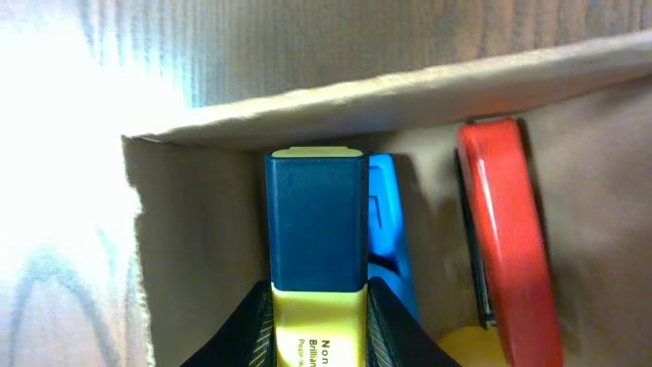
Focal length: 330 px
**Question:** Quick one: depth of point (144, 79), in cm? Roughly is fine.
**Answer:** 18 cm.

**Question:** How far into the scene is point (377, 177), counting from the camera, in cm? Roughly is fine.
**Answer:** 15 cm.

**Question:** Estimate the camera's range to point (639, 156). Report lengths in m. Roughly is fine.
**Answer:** 0.09 m.

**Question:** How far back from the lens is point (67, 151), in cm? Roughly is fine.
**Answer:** 18 cm.

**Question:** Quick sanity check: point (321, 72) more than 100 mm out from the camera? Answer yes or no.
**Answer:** Yes.

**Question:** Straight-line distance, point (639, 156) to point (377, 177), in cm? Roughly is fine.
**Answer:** 9 cm.

